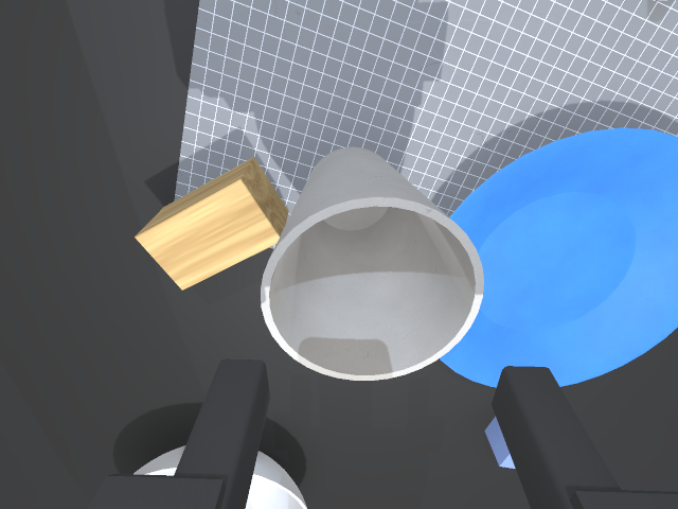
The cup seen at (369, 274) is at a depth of 20.3 centimeters.
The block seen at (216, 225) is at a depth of 19.4 centimeters.
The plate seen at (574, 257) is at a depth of 25.7 centimeters.
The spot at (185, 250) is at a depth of 20.0 centimeters.
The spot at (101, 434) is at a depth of 33.7 centimeters.
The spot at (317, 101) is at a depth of 20.6 centimeters.
